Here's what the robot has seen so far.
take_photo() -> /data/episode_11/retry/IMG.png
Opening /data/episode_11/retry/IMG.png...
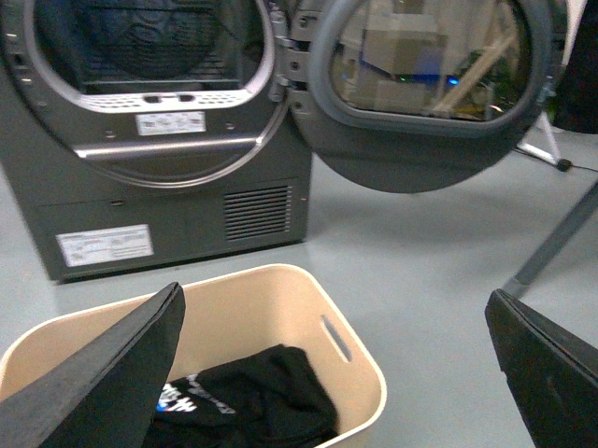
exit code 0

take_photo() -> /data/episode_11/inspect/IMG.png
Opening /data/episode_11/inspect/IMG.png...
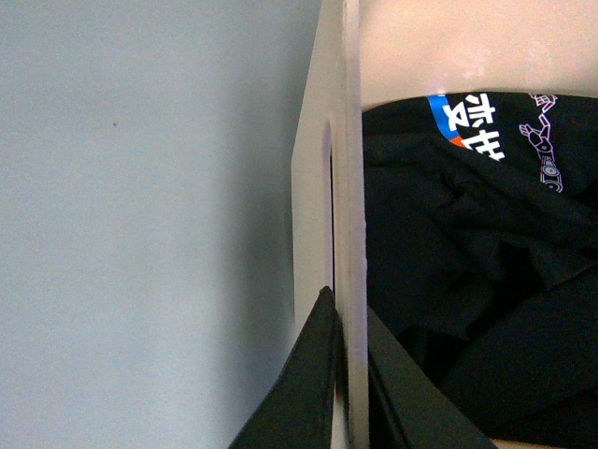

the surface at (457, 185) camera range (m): 0.273
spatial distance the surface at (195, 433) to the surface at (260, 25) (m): 0.381
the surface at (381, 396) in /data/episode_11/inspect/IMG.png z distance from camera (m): 0.065
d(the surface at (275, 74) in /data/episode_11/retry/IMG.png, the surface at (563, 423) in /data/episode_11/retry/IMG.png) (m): 0.805
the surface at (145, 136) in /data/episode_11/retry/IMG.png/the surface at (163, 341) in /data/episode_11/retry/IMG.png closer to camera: surface at (163, 341) in /data/episode_11/retry/IMG.png
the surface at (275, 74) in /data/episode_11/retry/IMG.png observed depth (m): 0.784
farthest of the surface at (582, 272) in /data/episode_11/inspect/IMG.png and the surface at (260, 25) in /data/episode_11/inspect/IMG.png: surface at (260, 25) in /data/episode_11/inspect/IMG.png
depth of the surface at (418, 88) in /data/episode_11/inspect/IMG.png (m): 0.263
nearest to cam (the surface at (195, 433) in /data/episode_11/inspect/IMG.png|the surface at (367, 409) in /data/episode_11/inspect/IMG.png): surface at (367, 409) in /data/episode_11/inspect/IMG.png
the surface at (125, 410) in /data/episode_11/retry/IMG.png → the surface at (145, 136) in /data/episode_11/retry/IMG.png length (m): 0.788
